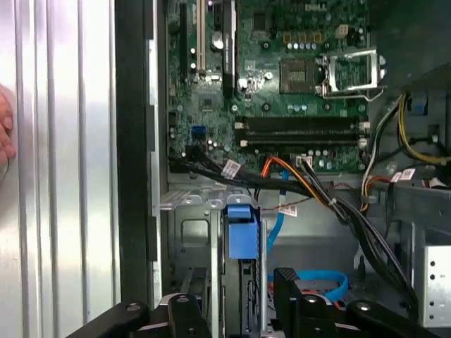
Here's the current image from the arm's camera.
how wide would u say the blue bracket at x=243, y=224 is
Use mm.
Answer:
Around 21 mm, I'd say.
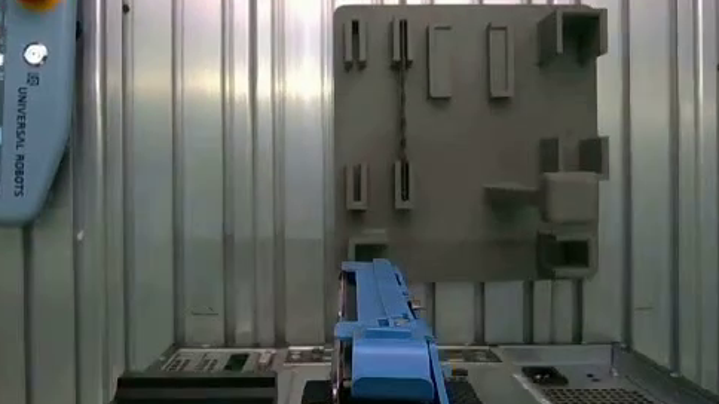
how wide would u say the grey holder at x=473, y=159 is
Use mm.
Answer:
Around 202 mm, I'd say.
